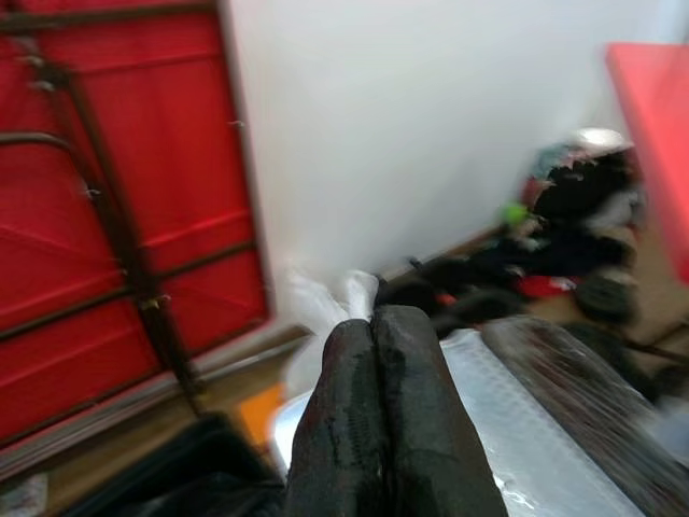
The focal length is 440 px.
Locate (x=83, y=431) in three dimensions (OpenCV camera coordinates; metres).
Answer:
(-0.525, 0.340, 0.859)

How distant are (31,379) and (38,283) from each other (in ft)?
0.647

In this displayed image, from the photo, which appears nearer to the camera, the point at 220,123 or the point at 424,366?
the point at 424,366

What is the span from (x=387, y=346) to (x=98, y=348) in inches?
34.52

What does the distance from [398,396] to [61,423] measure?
3.242ft

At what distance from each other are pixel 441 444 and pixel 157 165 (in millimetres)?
746

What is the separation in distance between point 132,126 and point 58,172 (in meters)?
0.123

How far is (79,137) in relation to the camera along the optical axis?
23.70 inches

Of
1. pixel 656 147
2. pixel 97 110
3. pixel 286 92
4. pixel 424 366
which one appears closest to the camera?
pixel 424 366

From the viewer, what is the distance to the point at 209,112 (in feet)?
2.354

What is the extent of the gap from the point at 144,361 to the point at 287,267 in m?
0.371

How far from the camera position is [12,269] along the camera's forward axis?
25.89 inches

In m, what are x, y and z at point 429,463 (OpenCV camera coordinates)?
(0.011, 0.029, 0.063)

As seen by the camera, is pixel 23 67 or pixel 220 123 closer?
pixel 23 67

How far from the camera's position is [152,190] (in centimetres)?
72.5

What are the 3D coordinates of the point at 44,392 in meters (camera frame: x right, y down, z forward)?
(-0.552, 0.242, 0.788)

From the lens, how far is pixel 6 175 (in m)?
0.588

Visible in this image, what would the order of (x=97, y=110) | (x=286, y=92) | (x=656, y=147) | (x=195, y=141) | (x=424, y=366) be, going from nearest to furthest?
(x=424, y=366)
(x=656, y=147)
(x=97, y=110)
(x=195, y=141)
(x=286, y=92)

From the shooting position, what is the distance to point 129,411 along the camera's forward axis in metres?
0.898

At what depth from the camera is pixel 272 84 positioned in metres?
0.824

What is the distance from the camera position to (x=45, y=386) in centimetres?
78.4

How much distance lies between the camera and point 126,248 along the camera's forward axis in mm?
699

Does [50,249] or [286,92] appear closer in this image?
[50,249]
